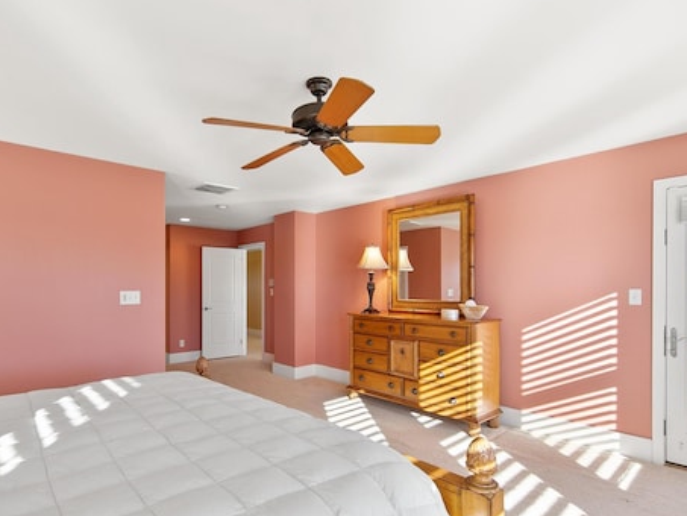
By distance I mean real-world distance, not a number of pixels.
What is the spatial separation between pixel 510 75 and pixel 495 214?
1918mm

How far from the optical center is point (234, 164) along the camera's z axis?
141 inches

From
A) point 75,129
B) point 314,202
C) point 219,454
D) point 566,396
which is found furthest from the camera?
point 314,202

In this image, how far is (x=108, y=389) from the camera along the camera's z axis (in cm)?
209

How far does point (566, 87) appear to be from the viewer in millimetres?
2405

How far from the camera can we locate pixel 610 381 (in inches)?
129

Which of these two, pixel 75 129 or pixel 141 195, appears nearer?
pixel 75 129

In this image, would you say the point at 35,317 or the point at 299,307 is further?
the point at 299,307

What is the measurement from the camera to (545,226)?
3.71 m

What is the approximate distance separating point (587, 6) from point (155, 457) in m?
2.30

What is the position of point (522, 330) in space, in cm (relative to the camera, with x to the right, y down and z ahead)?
(157, 65, 379)

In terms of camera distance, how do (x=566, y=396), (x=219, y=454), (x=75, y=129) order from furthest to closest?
(x=566, y=396)
(x=75, y=129)
(x=219, y=454)

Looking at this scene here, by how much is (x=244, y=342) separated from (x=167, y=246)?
82.8 inches

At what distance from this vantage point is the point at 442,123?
2.81 metres

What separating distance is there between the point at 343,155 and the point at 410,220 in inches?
93.0

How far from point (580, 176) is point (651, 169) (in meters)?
0.45

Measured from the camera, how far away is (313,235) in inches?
225

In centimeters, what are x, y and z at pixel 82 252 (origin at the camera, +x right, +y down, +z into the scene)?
(-217, -4, 329)

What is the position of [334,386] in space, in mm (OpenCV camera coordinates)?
(-131, 1607, 5072)

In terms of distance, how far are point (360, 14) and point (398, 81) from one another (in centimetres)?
57

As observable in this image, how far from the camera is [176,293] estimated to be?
6378 millimetres

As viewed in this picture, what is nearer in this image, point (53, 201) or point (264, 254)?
point (53, 201)

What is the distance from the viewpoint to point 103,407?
1.78 m
